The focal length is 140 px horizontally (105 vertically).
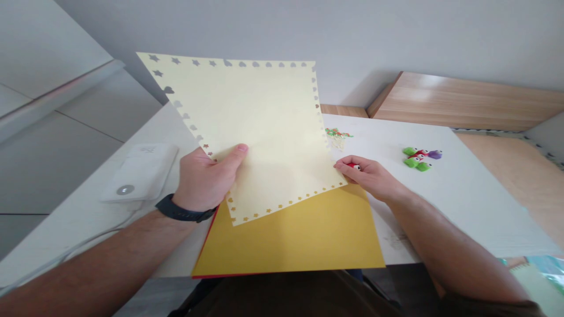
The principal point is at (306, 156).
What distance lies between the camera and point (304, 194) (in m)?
0.245

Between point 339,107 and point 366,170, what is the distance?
894 millimetres

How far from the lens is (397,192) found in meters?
0.224

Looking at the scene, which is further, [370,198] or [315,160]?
[370,198]

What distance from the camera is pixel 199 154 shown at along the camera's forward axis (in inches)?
7.56

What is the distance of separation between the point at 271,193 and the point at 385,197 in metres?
0.196

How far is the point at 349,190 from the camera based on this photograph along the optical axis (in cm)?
30.9

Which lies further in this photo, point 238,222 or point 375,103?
point 375,103

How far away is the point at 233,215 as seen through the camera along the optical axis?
19.9 cm

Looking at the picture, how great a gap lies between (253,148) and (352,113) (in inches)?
36.51

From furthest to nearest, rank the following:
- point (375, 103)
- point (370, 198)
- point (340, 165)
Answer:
point (375, 103)
point (370, 198)
point (340, 165)

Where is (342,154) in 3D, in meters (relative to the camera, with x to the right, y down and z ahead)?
(0.100, -0.006, 0.377)

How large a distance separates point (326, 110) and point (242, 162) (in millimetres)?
883

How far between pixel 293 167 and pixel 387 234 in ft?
0.837

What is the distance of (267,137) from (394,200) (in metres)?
0.258

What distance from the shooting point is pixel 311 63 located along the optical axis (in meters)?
0.217

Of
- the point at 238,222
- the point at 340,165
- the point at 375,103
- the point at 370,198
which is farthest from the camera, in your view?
the point at 375,103

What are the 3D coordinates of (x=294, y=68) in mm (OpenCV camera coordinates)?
(-17, -179, 212)

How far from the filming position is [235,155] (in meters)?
0.212

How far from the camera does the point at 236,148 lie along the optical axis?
0.218 m

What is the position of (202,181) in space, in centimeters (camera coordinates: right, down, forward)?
(-12.7, 4.1, 16.8)

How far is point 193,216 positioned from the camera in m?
0.172

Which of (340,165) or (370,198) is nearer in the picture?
(340,165)
